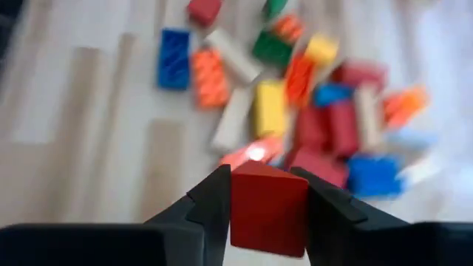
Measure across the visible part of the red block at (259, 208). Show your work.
True size ≈ 2.8 cm
Endpoints: (231, 207), (306, 210)
Size in the image = √((306 − 231)² + (210 − 207)²) = 75 px
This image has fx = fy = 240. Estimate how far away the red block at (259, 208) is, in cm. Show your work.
Depth = focal length × true size / size in the image = 240 × 2.8 / 75 = 9.0 cm
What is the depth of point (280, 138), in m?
0.252
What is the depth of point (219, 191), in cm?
7.7
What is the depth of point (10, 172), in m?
0.216
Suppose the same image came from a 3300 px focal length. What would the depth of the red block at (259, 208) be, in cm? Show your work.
Depth = focal length × true size / size in the image = 3300 × 2.8 / 75 = 123.2 cm
